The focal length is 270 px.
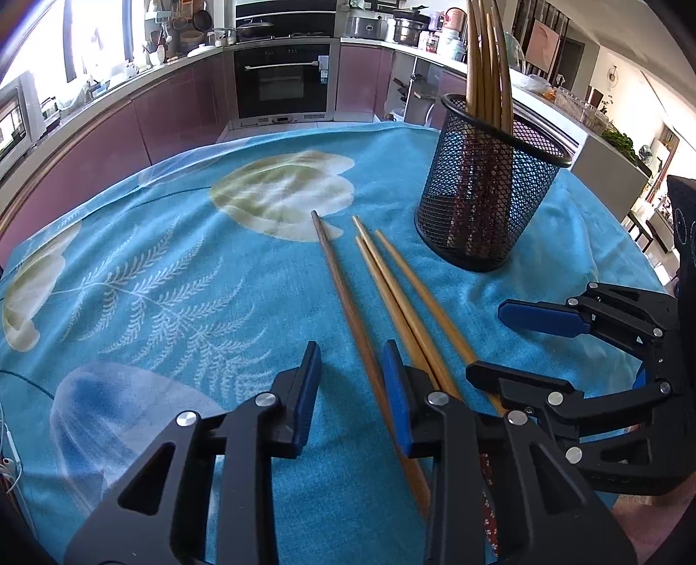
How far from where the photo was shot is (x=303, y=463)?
97mm

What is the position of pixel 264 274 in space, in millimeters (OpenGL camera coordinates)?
(-51, 4, -155)

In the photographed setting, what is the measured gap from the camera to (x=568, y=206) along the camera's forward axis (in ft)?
0.834

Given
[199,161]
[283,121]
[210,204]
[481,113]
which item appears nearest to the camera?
[481,113]

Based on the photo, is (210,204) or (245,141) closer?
(210,204)

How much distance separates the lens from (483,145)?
0.370 feet

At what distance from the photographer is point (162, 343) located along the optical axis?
0.390 feet

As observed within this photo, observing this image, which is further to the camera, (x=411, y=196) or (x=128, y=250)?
(x=411, y=196)

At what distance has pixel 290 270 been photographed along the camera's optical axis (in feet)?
0.519

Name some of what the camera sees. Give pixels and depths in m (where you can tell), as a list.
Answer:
- oven (283, 82): 1.652 m
- blue cloth (173, 283): 0.142 m
- black mesh holder (486, 195)

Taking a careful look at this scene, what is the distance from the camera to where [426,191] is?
17.6 cm

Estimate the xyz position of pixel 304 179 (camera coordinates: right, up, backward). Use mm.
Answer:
(-39, 86, -214)

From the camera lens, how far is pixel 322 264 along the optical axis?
6.44 inches

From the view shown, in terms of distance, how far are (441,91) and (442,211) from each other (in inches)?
49.19

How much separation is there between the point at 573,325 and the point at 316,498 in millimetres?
159

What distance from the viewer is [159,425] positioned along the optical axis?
0.306ft

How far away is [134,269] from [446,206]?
0.218m

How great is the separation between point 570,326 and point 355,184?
0.193 meters
